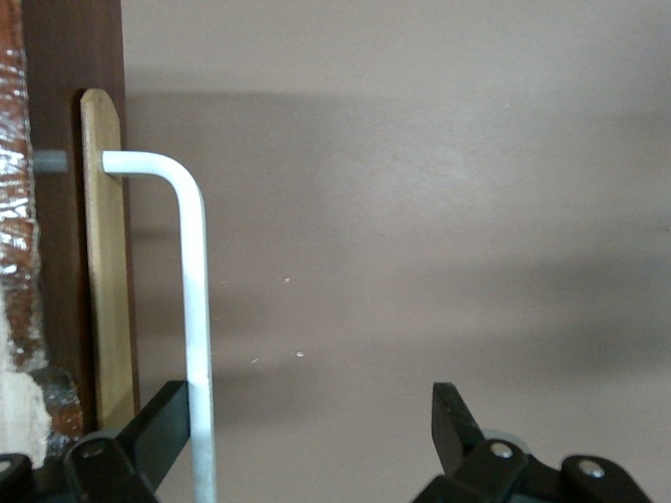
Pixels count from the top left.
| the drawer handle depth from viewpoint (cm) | 13.5 |
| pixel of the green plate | no green plate in this image |
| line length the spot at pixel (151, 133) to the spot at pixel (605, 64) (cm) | 34.9 |
